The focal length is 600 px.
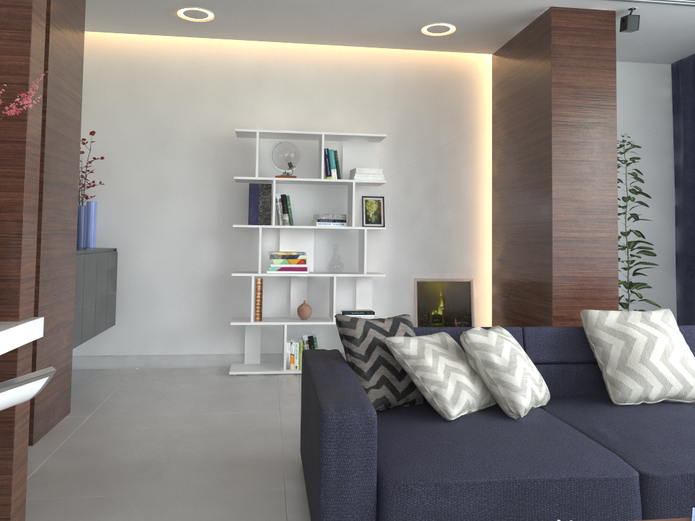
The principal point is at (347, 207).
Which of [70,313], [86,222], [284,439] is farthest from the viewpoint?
[86,222]

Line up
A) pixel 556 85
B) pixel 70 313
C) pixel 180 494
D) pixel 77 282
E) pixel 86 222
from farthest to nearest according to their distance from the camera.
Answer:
pixel 86 222 > pixel 556 85 > pixel 77 282 > pixel 70 313 > pixel 180 494

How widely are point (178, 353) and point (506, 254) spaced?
8.63ft

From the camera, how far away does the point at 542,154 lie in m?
4.01

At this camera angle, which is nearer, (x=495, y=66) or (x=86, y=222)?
(x=86, y=222)

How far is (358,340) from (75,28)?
2383mm

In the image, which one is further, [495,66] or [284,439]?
[495,66]

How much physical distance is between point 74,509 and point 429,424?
135 centimetres

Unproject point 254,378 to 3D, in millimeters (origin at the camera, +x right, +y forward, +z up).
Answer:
(-671, 4309, -1231)

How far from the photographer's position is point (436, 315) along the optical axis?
4.88 m

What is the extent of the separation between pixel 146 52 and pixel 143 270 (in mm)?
1706

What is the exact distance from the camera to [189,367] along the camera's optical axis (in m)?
4.63

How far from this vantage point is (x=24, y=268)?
1750 millimetres

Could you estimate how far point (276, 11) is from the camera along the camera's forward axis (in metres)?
4.08

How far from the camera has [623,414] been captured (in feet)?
7.94

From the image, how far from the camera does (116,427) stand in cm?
317

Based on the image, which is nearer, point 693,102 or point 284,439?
point 284,439

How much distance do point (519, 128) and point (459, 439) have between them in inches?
112

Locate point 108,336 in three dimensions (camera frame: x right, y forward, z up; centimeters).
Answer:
(-182, 457, -98)

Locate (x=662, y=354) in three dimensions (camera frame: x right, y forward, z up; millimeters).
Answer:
(1368, 2601, -640)

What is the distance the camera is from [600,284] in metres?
3.88

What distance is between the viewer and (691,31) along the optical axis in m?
4.36

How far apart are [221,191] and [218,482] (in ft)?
8.64
